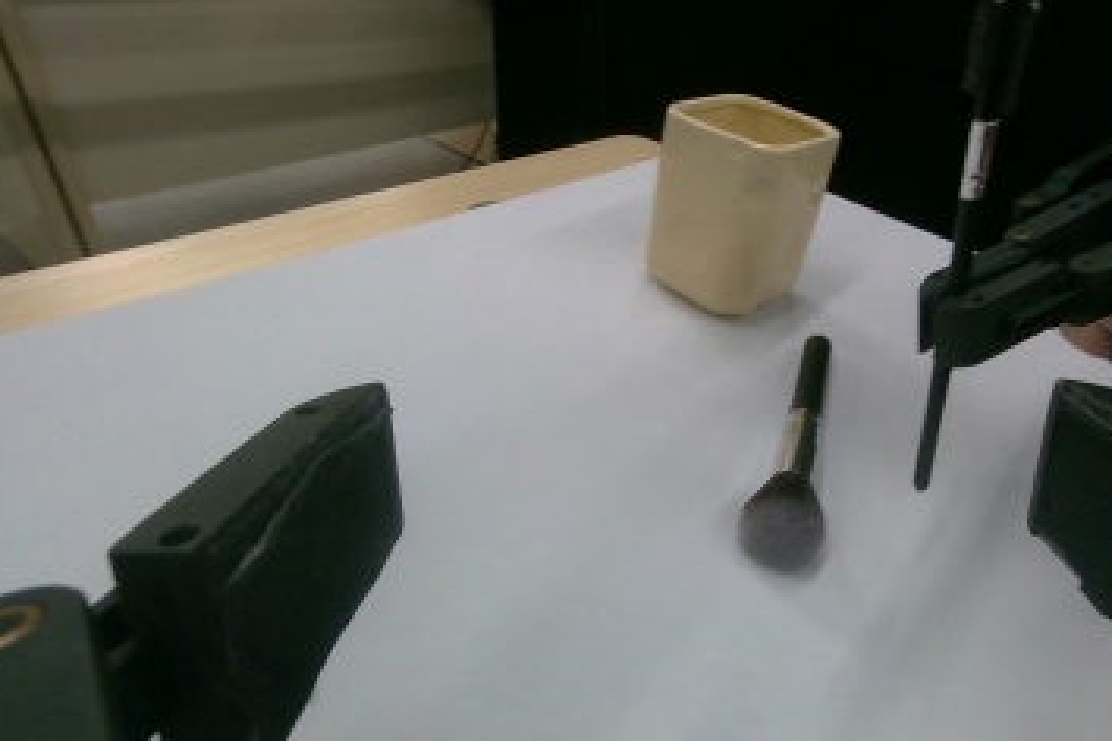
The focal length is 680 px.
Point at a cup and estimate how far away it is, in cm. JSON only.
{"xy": [749, 152], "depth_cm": 35.1}
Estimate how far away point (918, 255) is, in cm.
52.9
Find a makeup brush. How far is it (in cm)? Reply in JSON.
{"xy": [780, 513], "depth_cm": 26.4}
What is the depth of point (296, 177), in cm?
160.5
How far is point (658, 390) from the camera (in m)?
0.352
